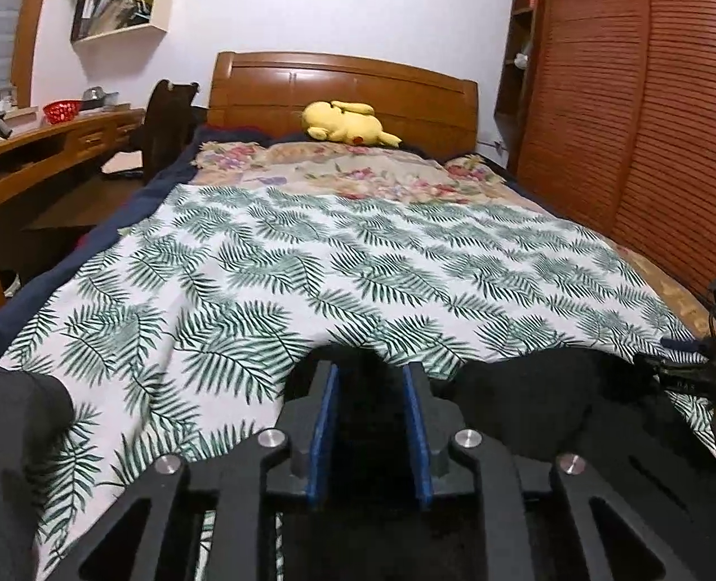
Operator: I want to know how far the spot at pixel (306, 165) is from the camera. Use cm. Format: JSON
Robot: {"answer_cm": 128.8}
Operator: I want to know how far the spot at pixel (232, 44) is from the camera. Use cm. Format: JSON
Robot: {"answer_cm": 141.4}
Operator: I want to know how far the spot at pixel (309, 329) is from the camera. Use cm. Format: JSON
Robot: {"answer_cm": 43.5}
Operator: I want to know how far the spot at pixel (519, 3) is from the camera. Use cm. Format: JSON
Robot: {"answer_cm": 137.2}
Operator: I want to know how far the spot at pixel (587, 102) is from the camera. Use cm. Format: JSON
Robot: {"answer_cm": 101.4}
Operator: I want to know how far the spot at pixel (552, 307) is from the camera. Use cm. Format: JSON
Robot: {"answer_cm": 55.1}
